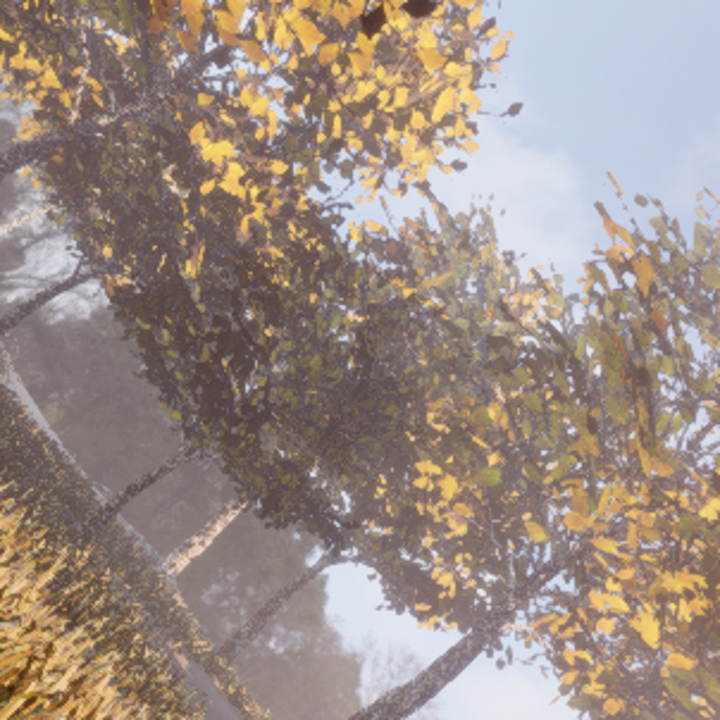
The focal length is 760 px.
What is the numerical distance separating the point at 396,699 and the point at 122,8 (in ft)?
107

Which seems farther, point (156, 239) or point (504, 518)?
point (504, 518)

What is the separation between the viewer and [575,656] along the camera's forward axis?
3047 cm

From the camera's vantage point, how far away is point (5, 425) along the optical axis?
1508 inches

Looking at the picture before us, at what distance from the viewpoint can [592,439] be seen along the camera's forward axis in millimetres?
29499

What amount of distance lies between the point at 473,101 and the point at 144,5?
636 inches

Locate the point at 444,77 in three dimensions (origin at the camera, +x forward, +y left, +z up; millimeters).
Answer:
(40196, -4466, 14836)

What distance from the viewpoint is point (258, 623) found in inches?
1858

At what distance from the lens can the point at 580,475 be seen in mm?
30504

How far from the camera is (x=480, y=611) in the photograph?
4485cm

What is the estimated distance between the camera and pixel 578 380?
2862 centimetres

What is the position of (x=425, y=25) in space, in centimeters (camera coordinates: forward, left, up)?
(4046, -349, 1770)

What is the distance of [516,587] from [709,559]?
10093 mm

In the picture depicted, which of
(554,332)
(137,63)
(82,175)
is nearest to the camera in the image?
(554,332)

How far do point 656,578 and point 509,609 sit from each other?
24.0 feet

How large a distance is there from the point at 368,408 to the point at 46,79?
24225 millimetres

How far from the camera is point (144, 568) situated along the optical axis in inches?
1710

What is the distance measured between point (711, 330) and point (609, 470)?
480 inches

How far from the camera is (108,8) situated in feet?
114

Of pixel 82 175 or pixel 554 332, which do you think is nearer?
pixel 554 332

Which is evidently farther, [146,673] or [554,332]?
[554,332]

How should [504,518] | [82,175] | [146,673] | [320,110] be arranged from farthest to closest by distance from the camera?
1. [504,518]
2. [82,175]
3. [320,110]
4. [146,673]

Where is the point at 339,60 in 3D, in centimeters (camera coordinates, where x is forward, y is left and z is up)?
(3193, 83, 1250)
